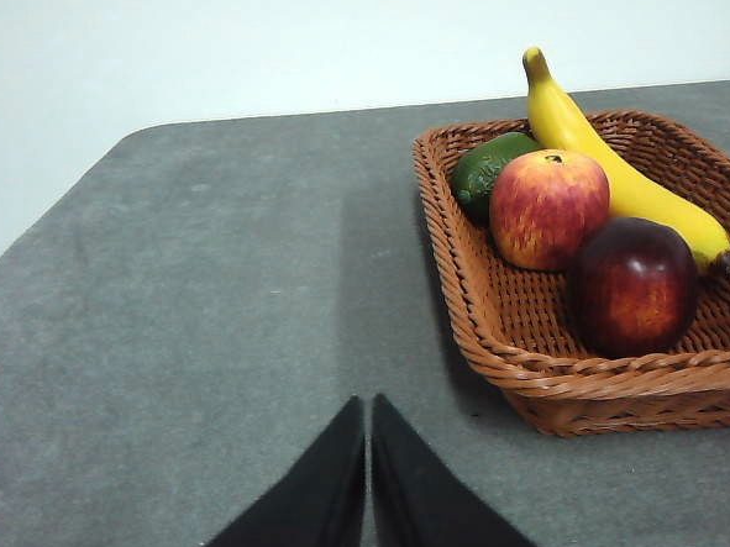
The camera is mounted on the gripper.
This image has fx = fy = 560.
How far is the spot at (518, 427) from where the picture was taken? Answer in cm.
~26.3 cm

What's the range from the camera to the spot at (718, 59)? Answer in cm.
~68.8 cm

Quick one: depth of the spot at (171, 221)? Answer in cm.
~46.9 cm

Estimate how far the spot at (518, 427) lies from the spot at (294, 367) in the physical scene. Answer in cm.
~12.2 cm

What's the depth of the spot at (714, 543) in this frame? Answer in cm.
~21.0 cm

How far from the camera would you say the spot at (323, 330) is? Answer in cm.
~33.5 cm

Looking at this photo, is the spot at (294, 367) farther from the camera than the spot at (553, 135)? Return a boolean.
false

